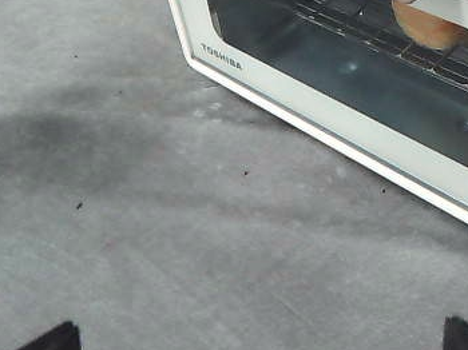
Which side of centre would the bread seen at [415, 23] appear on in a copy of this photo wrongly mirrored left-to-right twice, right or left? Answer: right
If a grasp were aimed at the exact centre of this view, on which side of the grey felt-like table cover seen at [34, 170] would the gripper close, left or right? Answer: right
